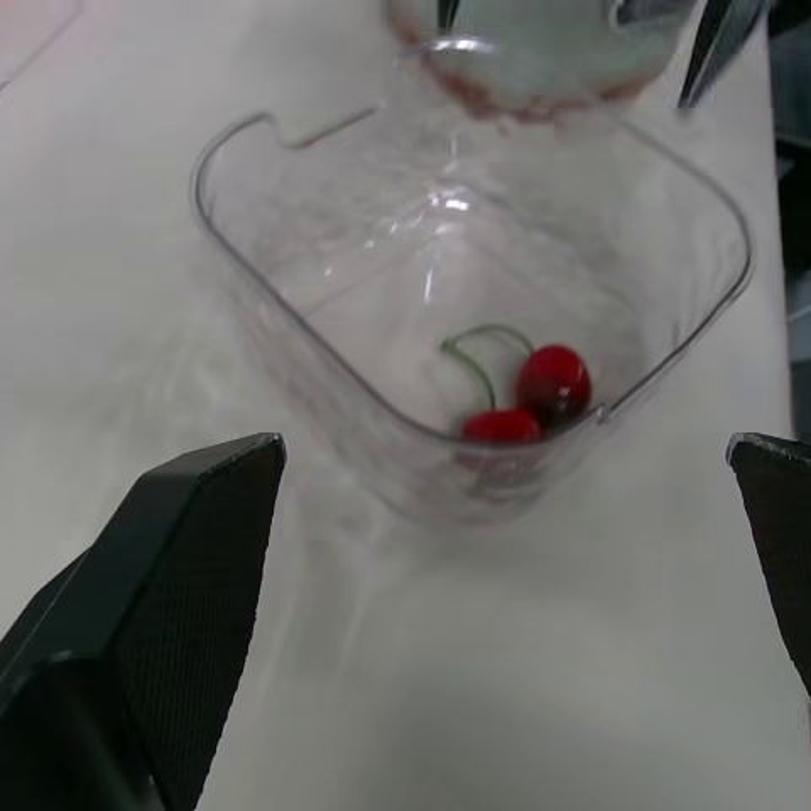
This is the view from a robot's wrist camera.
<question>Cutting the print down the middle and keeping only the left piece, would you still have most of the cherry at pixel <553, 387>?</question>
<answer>No</answer>
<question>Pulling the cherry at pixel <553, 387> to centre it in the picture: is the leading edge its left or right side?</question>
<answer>Left</answer>
